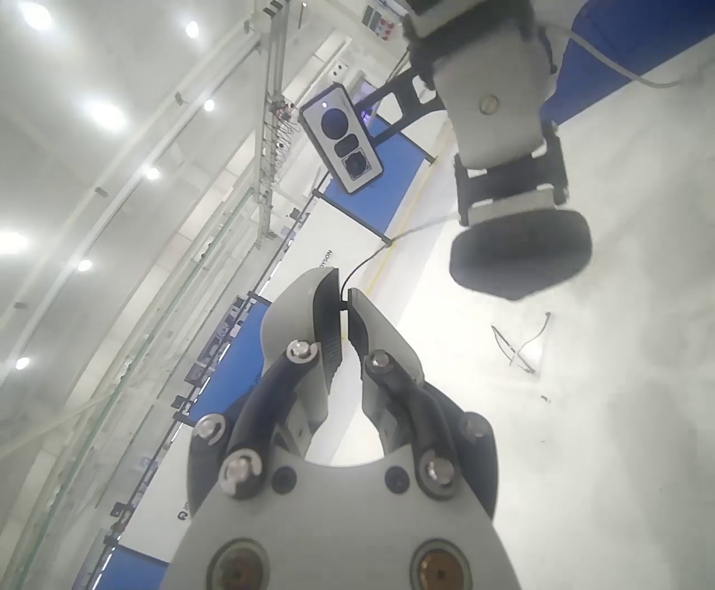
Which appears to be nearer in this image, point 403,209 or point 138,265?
point 403,209

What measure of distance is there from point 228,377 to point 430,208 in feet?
9.40

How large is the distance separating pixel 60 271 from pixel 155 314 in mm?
1944

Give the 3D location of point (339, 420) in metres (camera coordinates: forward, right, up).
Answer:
(2.264, -0.062, -1.073)

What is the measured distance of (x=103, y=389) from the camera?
15.446ft

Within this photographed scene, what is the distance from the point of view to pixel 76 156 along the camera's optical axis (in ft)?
10.10

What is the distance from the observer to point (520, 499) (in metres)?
0.24

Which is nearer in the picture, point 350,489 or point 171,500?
point 350,489

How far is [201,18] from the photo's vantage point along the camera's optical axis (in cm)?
344.5

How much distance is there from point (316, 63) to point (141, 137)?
325.7 centimetres

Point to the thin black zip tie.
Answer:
(367,258)

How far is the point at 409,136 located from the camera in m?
3.69

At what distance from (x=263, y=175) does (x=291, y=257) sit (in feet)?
11.25

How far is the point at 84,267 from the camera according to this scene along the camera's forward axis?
12.144ft

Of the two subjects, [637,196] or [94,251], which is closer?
[637,196]

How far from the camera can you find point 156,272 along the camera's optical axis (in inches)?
198.41

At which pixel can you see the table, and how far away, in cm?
[615, 392], 22.2 cm

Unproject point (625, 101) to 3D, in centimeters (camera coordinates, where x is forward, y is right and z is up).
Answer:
(36.7, 43.6, 30.2)

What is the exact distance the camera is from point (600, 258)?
29.8cm
